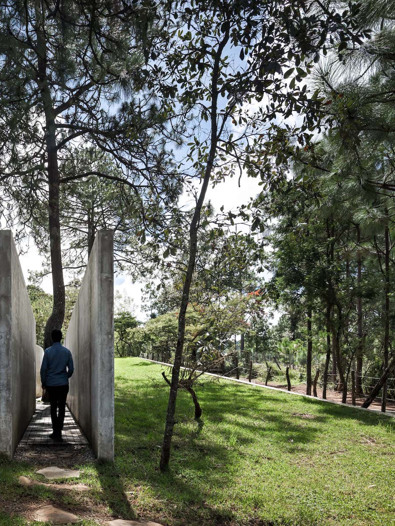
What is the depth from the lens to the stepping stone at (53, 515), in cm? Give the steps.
Edges: (32, 513), (79, 519)
Physical size across the line of sight ≈ 39.2 cm
Size in pixels = √((79 − 32)² + (519 − 513)²) = 47 px
Focal length ≈ 440 px
Depth = focal length × physical size / size in pixels = 440 × 39.2 / 47 = 367.0 cm
